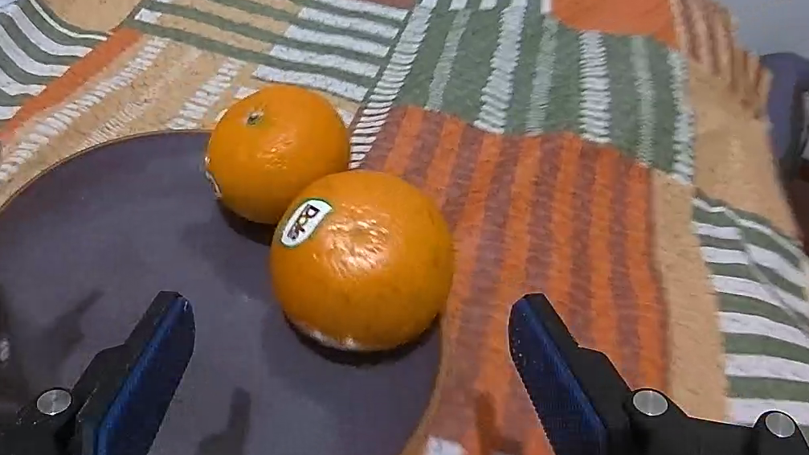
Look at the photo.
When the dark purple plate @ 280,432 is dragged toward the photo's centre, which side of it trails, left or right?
left

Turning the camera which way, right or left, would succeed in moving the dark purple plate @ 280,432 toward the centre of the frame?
left

